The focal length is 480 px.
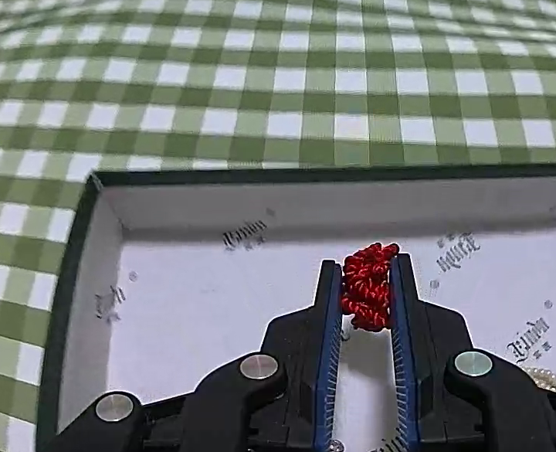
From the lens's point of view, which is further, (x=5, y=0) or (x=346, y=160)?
(x=5, y=0)

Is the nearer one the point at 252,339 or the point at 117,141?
the point at 252,339

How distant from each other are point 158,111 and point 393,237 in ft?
0.389

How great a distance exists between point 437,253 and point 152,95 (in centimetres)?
14.5

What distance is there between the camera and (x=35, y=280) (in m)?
0.169

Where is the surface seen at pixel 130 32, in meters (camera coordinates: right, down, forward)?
(-0.085, -0.101, 0.236)

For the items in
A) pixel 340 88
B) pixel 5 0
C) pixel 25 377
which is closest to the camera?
pixel 25 377

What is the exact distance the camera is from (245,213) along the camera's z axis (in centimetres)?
16.1

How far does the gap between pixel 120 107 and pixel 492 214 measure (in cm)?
16.9

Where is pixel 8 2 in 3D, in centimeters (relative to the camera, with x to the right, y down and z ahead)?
(-22.9, -16.5, 30.9)

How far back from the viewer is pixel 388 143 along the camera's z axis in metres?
0.193

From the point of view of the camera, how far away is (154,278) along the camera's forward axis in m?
0.166

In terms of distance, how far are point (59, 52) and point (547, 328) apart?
0.267 metres

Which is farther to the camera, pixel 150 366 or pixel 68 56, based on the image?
pixel 68 56

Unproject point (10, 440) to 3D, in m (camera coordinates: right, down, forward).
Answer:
(-0.099, 0.079, 0.139)

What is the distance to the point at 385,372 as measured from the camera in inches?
5.76

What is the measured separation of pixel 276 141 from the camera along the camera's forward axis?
0.647 feet

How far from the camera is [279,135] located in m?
0.199

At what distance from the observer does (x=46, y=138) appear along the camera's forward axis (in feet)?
0.669

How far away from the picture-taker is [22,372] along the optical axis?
0.151 m

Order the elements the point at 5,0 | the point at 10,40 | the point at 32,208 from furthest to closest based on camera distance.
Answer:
the point at 5,0 > the point at 10,40 > the point at 32,208

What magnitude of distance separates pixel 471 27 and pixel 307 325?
0.222 meters

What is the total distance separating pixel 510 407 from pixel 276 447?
0.119 ft
